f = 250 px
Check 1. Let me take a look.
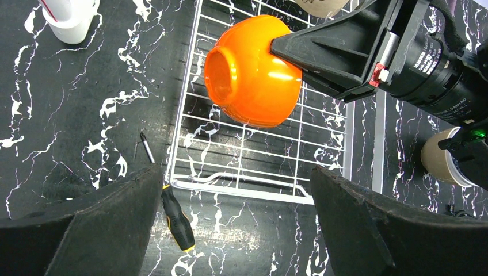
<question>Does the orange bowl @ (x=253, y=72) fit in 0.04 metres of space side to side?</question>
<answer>No.</answer>
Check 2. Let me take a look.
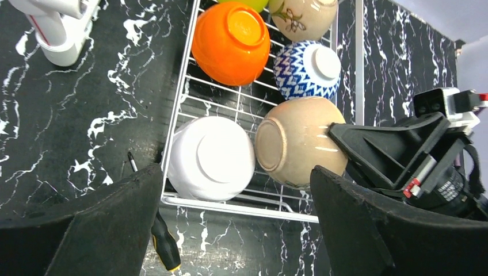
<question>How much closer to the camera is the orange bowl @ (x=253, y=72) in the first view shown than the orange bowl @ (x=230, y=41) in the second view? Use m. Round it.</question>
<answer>0.09 metres.</answer>
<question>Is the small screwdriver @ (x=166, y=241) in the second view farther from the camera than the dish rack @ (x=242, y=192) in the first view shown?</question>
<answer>No.</answer>
